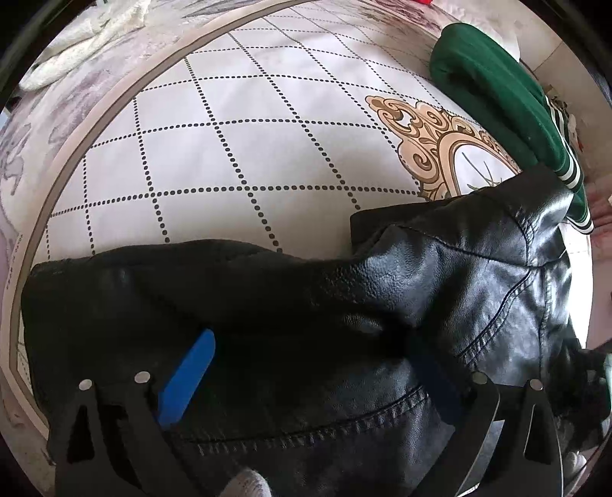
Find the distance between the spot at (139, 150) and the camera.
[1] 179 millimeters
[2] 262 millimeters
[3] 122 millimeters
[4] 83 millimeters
3
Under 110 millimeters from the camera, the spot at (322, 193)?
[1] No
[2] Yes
1
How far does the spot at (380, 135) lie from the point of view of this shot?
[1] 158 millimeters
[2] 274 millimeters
1
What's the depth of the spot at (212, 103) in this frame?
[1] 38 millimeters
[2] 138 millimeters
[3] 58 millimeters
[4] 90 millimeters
2
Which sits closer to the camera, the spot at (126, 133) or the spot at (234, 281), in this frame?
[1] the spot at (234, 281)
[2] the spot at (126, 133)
1
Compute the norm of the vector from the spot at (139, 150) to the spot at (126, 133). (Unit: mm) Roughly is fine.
29 millimeters
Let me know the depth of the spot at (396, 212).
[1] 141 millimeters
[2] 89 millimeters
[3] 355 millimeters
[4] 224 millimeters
1
